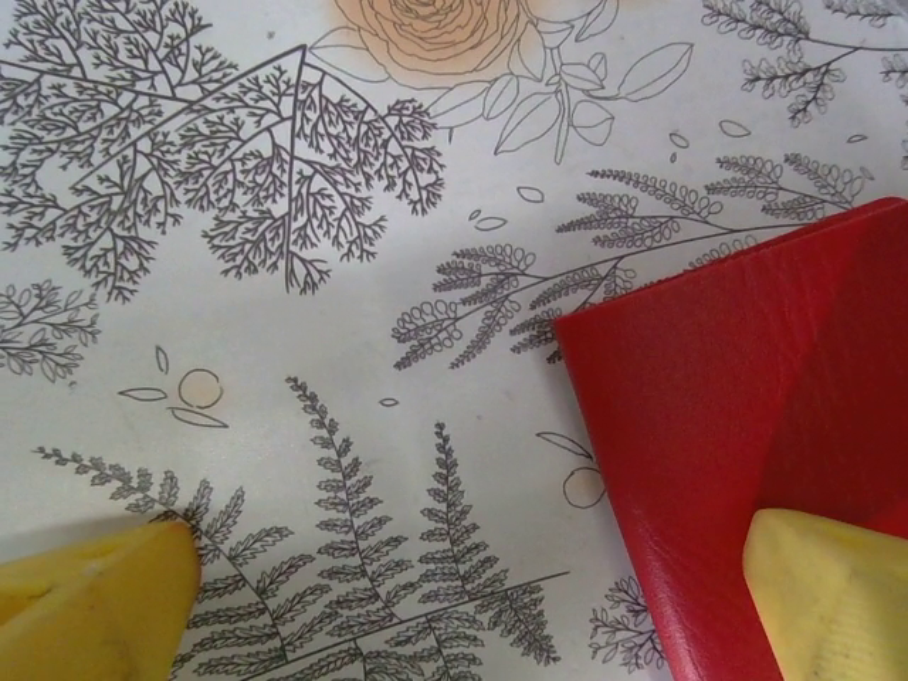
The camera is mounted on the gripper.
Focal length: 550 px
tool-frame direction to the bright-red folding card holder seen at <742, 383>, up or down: up
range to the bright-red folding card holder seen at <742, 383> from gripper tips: 0.06 meters
